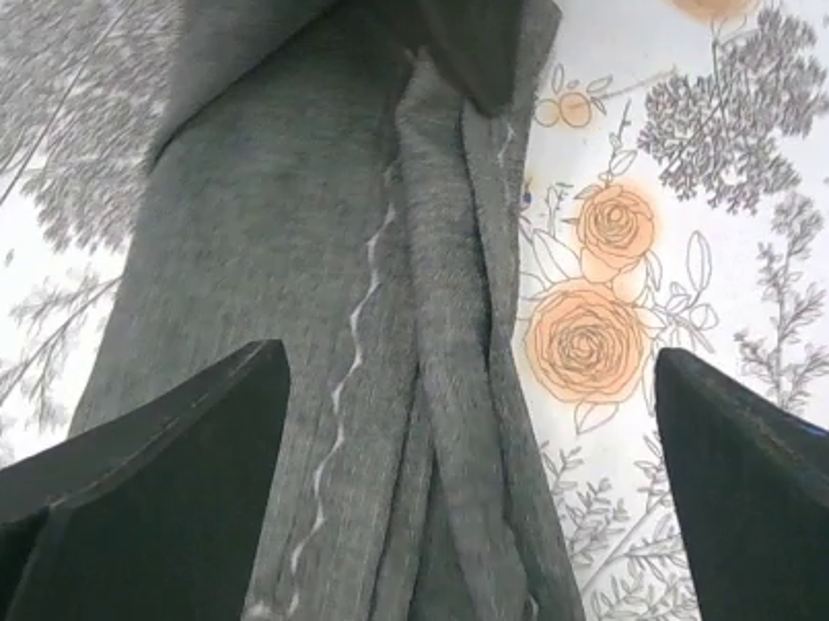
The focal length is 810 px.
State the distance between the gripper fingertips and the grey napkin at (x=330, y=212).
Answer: 11.2 cm
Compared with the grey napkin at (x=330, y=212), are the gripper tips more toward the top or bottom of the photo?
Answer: bottom
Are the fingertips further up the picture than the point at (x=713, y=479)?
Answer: yes
